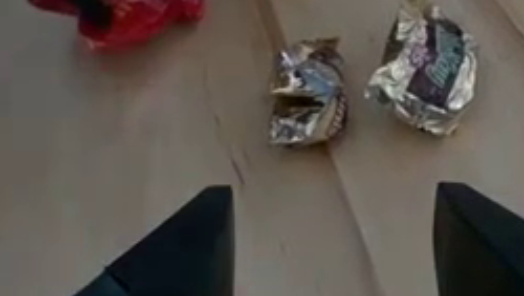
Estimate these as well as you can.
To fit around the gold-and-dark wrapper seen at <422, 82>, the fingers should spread 3.0 centimetres.
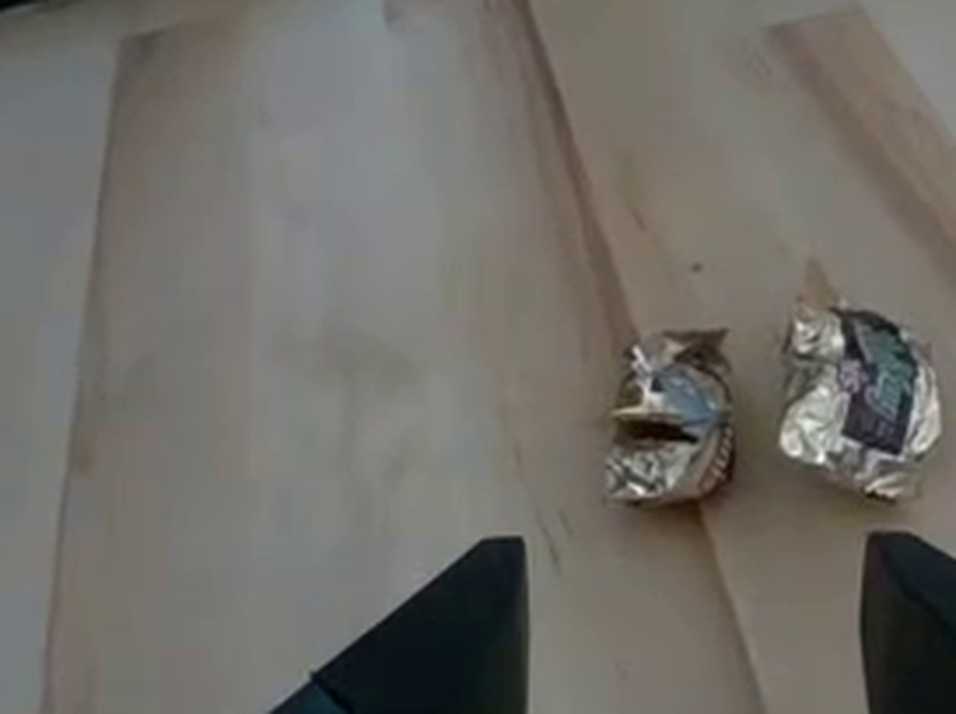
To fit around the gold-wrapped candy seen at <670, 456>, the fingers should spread 2.3 centimetres.
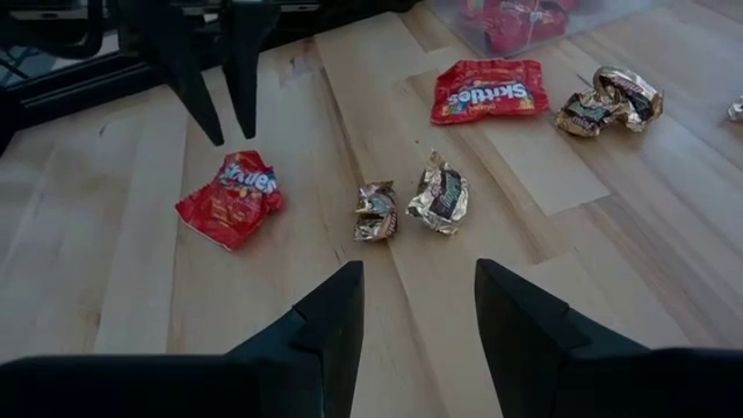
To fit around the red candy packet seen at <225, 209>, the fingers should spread 6.5 centimetres.
